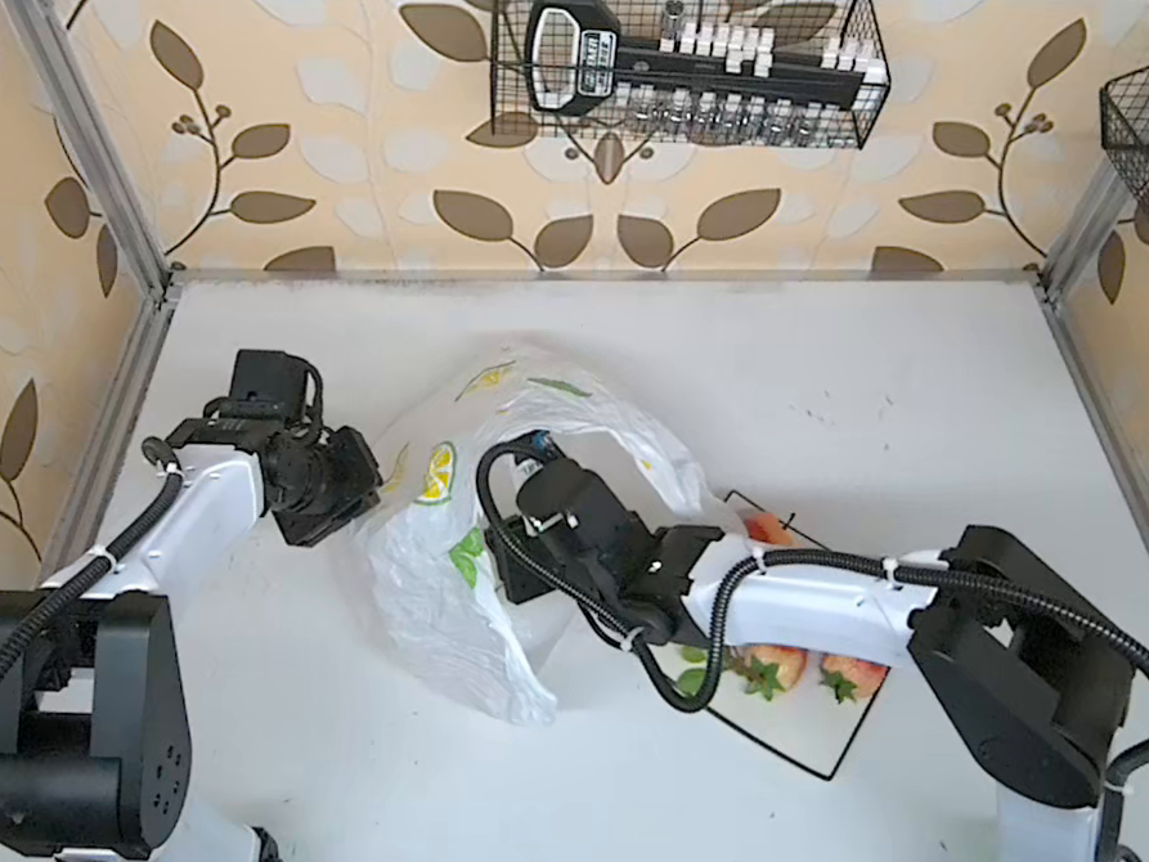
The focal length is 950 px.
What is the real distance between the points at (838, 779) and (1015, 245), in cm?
75.2
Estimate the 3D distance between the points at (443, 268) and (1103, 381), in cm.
85.0
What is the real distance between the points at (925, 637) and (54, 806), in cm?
44.1
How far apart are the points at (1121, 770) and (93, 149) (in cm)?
113.2
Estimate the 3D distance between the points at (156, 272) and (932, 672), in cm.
108.5
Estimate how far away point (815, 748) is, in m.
0.837
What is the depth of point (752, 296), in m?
1.218
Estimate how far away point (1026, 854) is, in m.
0.591
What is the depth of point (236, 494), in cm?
61.9
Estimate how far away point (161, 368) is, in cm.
115.3
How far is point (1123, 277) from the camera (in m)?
1.155
